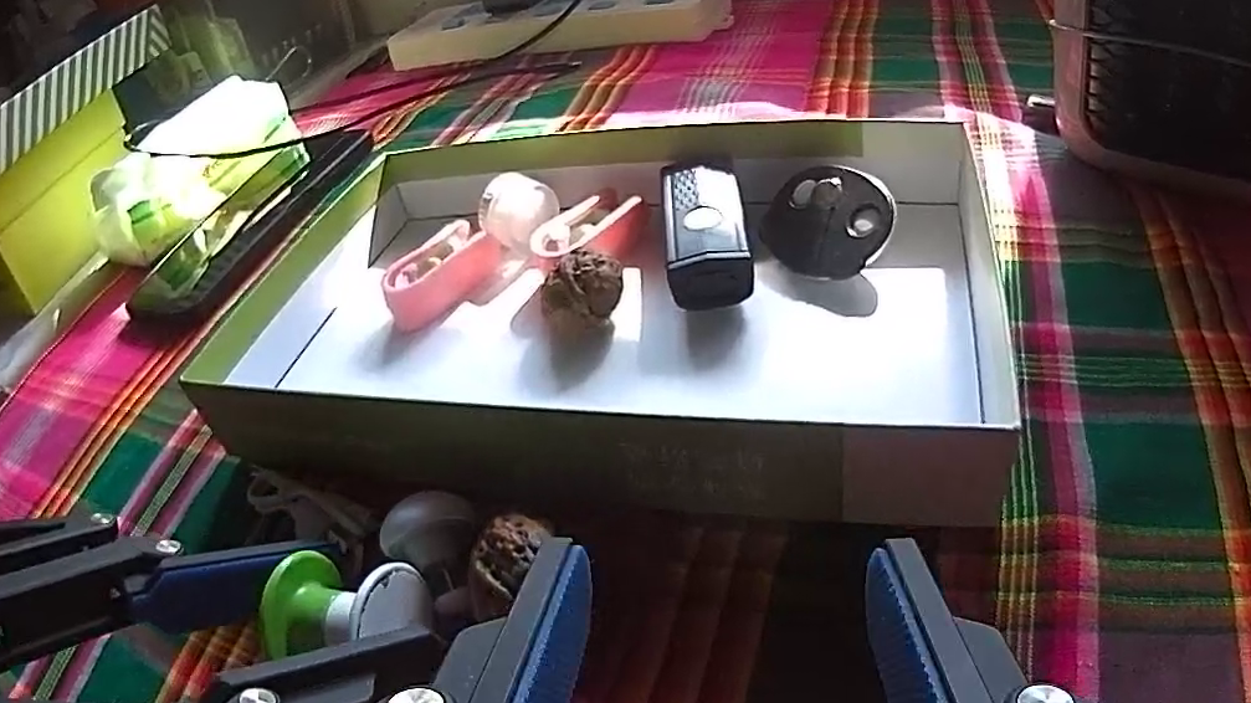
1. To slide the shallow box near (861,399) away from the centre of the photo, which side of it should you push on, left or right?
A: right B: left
B
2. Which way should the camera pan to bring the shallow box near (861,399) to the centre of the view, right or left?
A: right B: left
A
